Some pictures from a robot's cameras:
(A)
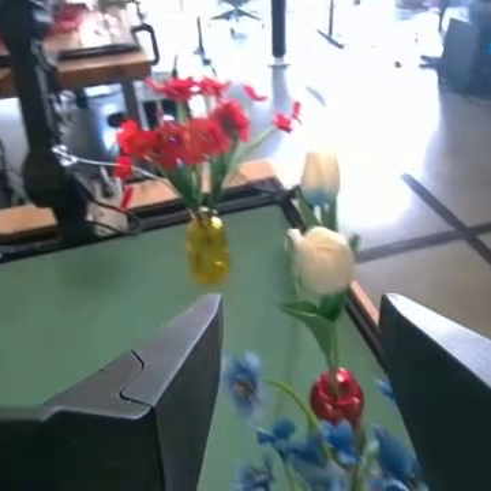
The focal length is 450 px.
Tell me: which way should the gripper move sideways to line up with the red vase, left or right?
right
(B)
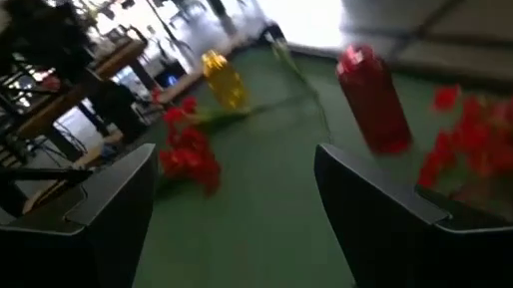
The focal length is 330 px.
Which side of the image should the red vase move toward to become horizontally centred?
left
